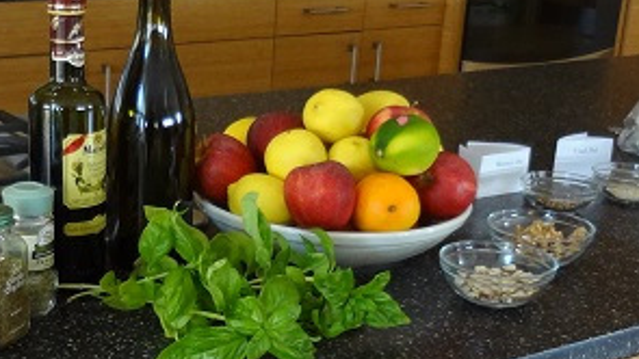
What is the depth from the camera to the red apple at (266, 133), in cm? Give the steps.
Edges: (252, 156), (298, 115)
Actual size parallel to the image plane: about 6.3 cm
Apparent size = sqrt((298 - 252)^2 + (156 - 115)^2) = 62 px
Focal length: about 1160 px
Distance = focal length * actual size / apparent size = 1160 * 6.3 / 62 = 117.9 cm
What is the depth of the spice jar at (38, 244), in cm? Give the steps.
Edges: (20, 181), (54, 309)
Actual size parallel to the image plane: about 11.2 cm
Apparent size = sqrt((54 - 20)^2 + (309 - 181)^2) = 132 px
Distance = focal length * actual size / apparent size = 1160 * 11.2 / 132 = 98.4 cm
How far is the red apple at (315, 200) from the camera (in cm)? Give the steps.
Edges: (283, 192), (357, 192)
Actual size parallel to the image plane: about 6.9 cm
Apparent size = 357 - 283 = 74 px
Distance = focal length * actual size / apparent size = 1160 * 6.9 / 74 = 108.2 cm
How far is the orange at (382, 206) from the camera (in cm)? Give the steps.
Edges: (355, 206), (420, 206)
Actual size parallel to the image plane: about 6.2 cm
Apparent size = 420 - 355 = 65 px
Distance = focal length * actual size / apparent size = 1160 * 6.2 / 65 = 110.6 cm
